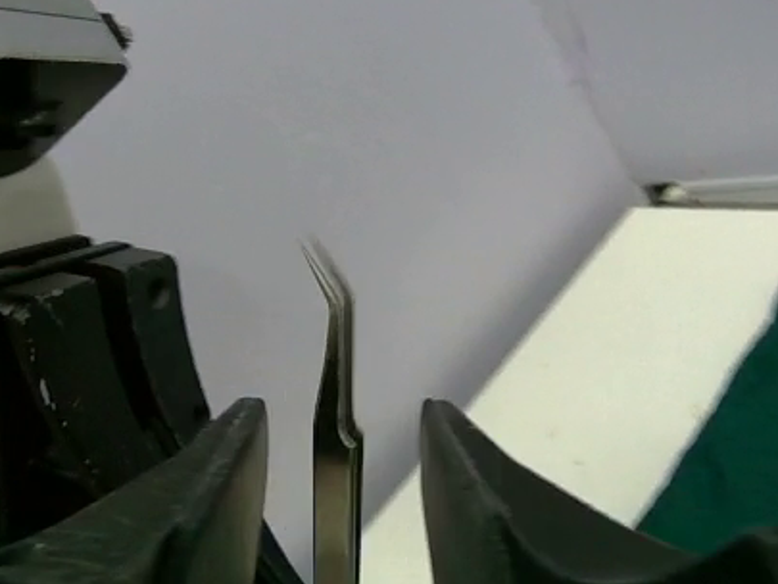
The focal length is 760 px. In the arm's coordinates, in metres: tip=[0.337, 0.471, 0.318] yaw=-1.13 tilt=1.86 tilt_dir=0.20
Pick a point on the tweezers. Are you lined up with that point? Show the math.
Tweezers: pixel (335, 542)
Going straight down, the gripper lands at: (329, 403)
Offset right in the picture ~ -0.016 m
Offset up in the picture ~ -0.009 m
Picture right, in the arm's axes = (cos(yaw), sin(yaw)) = (cos(-1.13), sin(-1.13)) = (0.427, -0.904)
Picture up, in the arm's axes = (-sin(yaw), cos(yaw)) = (0.904, 0.427)
Move = offset right * picture right + offset up * picture up = -0.016 * (0.427, -0.904) + (-0.009) * (0.904, 0.427) = (-0.015, 0.011) m
Target = tip + move = (0.337, 0.471) + (-0.015, 0.011) = (0.322, 0.482) m
Distance to move = sqrt((-0.015)**2 + 0.011**2) = 0.019 m
Lined up (within 0.02 m)? 0.019 < 0.02, so yes
